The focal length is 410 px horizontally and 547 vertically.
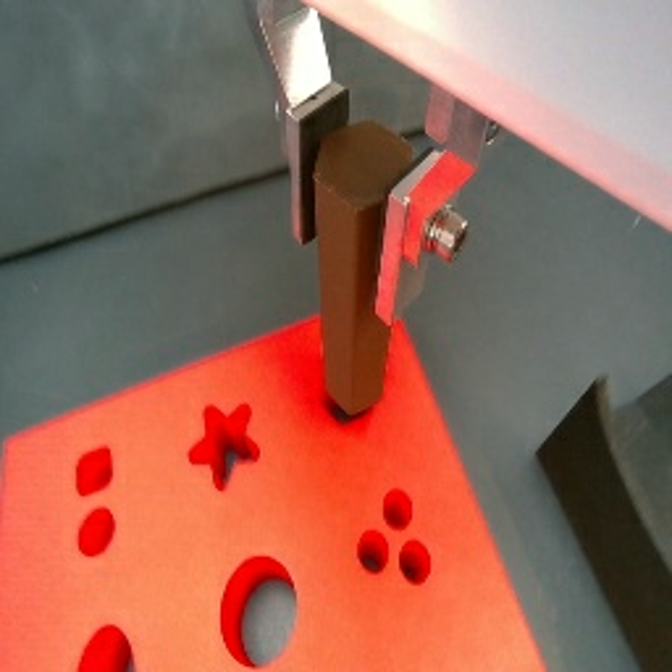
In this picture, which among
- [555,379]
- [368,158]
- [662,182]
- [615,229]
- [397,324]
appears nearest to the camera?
[662,182]

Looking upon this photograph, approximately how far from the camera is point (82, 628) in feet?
0.603

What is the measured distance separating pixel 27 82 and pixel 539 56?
1.271 feet

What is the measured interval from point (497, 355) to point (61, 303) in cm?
33.5

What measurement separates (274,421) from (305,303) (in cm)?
10.9

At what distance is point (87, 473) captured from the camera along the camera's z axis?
222mm

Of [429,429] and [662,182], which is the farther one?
[429,429]

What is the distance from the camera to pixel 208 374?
23.7 centimetres

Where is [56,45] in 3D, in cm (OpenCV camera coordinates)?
(-21.2, -17.1, 31.7)

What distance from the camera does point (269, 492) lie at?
0.208 metres

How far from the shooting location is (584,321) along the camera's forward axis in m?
0.308

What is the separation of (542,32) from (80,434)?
0.245 metres

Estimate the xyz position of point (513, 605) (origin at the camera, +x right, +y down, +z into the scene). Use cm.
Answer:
(8.4, 9.1, 18.5)

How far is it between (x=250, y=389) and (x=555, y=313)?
233 mm

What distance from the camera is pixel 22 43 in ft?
1.027

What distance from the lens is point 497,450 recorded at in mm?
267

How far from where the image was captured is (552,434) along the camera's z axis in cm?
24.6

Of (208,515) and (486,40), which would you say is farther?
(208,515)

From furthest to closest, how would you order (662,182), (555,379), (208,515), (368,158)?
(555,379), (208,515), (368,158), (662,182)

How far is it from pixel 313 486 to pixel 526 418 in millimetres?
157

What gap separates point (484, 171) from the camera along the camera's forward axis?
1.240 ft

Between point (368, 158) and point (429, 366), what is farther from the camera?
point (429, 366)

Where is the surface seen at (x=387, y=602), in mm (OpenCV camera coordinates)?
(27, 90, 187)
